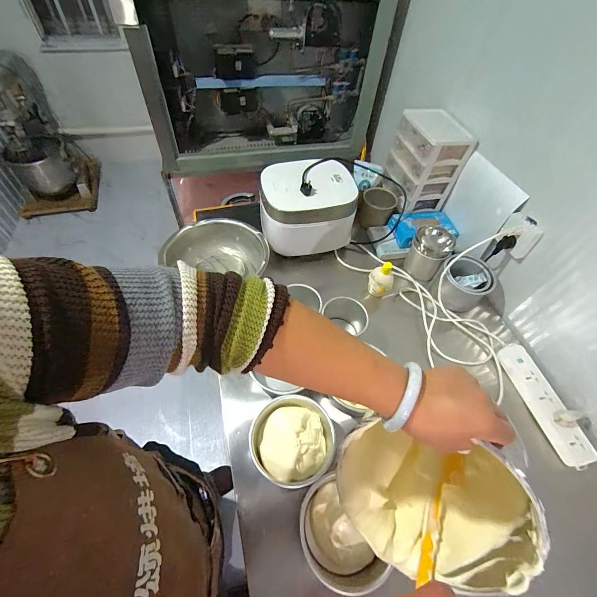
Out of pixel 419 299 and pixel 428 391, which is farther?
pixel 419 299

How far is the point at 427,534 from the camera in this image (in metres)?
0.41

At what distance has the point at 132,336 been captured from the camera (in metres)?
0.24

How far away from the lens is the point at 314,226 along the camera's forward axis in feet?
2.71

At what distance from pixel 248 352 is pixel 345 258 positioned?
2.472ft

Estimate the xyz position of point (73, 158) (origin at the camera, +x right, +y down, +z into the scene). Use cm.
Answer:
(-139.5, -87.0, 190.9)

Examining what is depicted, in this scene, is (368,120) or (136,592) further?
(368,120)

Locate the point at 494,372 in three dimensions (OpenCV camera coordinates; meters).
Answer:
(0.491, 0.185, 0.770)

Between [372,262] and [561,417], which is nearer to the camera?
[561,417]

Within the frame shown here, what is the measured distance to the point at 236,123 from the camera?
1.22 meters

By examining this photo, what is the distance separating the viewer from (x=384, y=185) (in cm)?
103.1

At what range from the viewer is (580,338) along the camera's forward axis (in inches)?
27.12

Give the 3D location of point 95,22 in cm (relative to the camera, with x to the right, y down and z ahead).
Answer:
(-119.8, -163.1, 181.7)

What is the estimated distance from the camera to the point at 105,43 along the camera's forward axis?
1.79 m

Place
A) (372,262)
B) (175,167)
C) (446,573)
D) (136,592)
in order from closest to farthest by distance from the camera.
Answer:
(136,592), (446,573), (372,262), (175,167)

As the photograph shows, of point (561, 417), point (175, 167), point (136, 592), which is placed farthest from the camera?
point (175, 167)

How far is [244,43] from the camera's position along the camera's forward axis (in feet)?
3.45

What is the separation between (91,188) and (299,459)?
223.5cm

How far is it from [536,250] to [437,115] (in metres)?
0.46

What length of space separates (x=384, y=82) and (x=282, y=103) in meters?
0.39

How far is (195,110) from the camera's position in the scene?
1170 mm

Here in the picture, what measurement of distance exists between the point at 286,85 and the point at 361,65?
283mm

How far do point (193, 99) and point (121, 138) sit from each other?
4.687 feet
